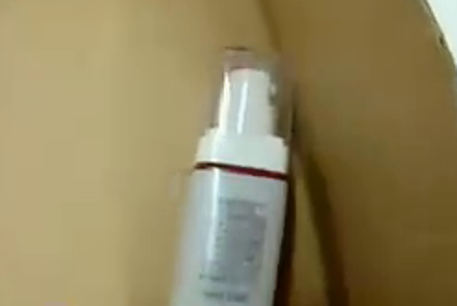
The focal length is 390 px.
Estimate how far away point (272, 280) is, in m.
0.101
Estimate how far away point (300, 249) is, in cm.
12.7
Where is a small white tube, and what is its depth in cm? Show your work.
Position in the image: (235, 203)
Opposite edges: (182, 240), (277, 253)
Span in the image = √((277 − 182)² + (253 − 240)²) = 96 px
True span ≈ 2.6 cm
Depth = focal length × true span ÷ span in the image = 390 × 2.6 ÷ 96 = 10.6 cm
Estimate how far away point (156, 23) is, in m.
0.149
